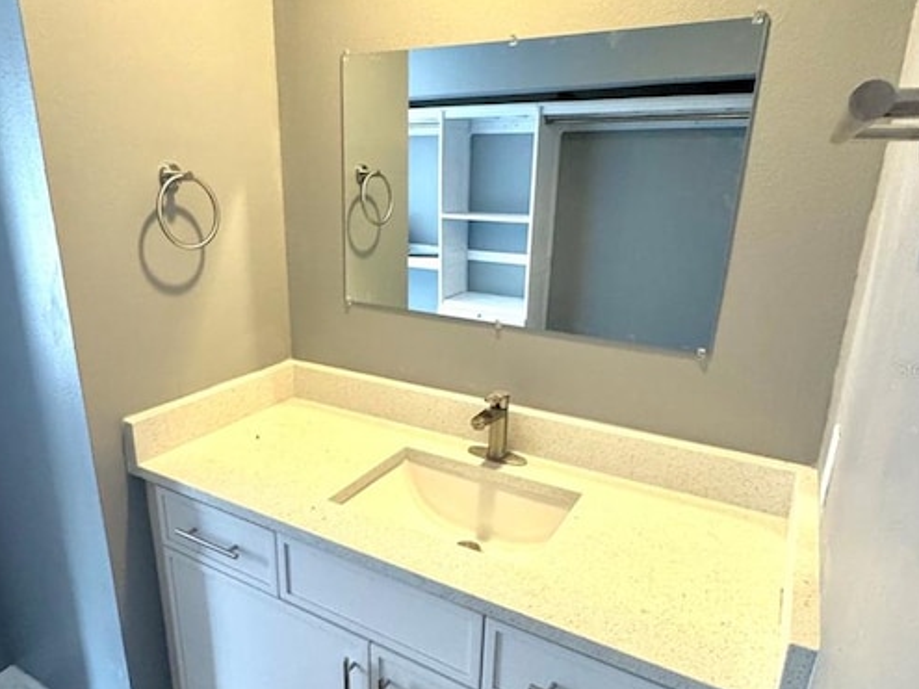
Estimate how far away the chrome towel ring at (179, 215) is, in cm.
138.6
